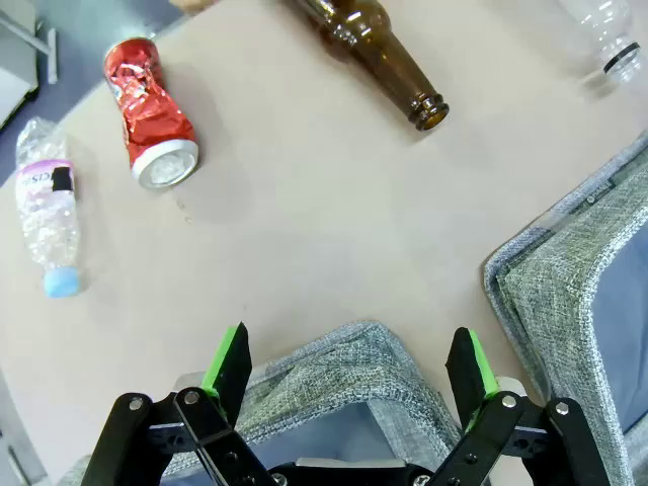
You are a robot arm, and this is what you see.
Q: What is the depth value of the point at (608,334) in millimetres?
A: 209 millimetres
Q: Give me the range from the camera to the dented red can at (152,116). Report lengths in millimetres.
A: 250 millimetres
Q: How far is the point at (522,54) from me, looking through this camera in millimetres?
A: 251 millimetres
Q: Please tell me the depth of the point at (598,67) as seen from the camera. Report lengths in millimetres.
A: 245 millimetres
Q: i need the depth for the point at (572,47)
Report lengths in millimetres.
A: 248 millimetres
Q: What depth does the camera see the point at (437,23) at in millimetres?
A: 262 millimetres
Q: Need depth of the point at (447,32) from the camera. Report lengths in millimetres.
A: 260 millimetres
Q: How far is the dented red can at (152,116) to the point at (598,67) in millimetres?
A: 404 millimetres
